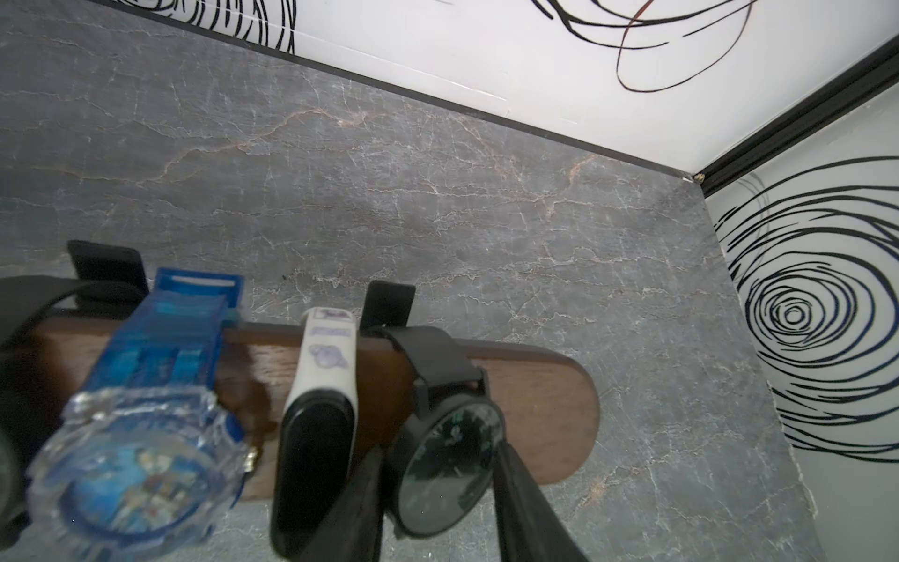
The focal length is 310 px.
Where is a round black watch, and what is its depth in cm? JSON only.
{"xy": [438, 463], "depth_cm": 8.2}
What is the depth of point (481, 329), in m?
0.29
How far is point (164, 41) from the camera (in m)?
0.30
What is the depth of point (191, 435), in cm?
7.1
